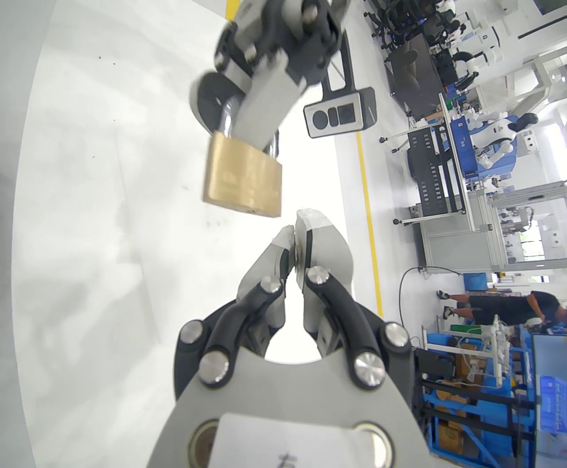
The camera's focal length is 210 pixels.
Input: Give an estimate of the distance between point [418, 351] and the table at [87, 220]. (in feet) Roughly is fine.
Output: 8
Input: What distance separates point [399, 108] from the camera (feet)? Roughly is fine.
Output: 13
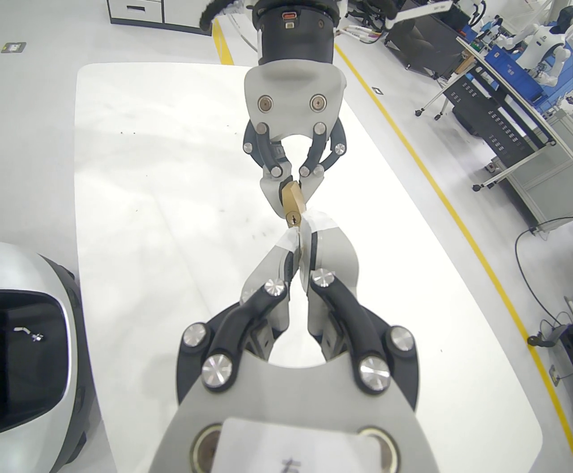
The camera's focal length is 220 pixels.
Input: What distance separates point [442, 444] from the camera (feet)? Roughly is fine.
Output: 1
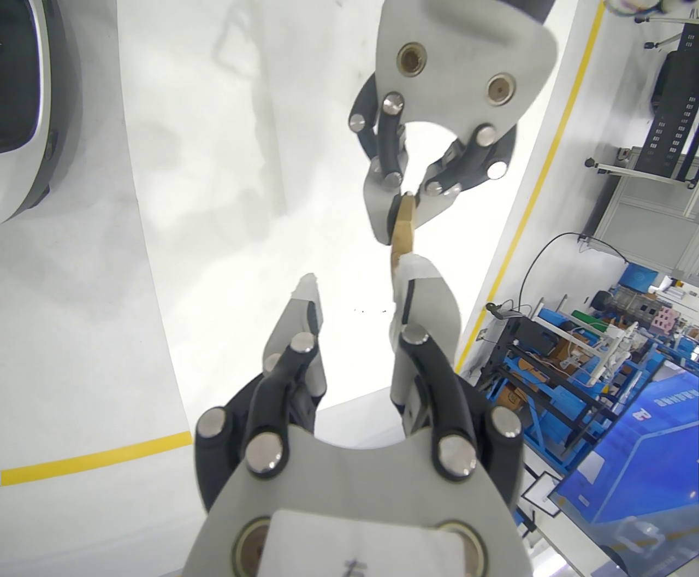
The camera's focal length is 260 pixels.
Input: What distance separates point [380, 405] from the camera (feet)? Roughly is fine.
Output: 7
